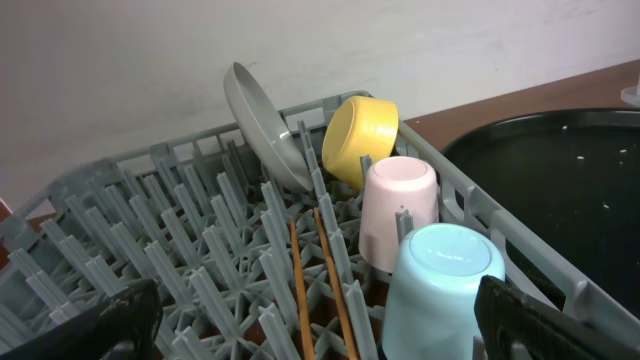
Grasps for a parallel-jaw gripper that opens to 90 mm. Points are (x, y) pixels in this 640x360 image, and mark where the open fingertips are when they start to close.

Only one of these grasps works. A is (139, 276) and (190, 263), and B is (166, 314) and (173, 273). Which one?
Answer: A

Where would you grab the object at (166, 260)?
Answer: [[147, 276], [182, 265]]

